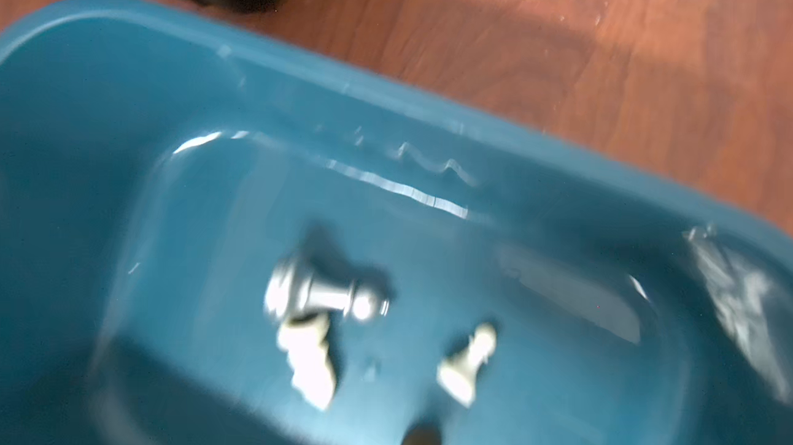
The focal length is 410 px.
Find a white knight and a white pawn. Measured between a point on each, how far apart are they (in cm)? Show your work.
White knight: at (309, 363), depth: about 15.8 cm
White pawn: at (469, 363), depth: about 15.5 cm
Offset in the image plane: about 6.1 cm
Depth offset = 15.8 - 15.5 = 0.3 cm
Total distance = sqrt(offset in the image plane^2 + depth offset^2) = sqrt(6.1^2 + 0.3^2) = 6.1 cm
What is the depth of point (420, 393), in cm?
16.2
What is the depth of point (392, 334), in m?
0.163
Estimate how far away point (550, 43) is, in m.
0.160
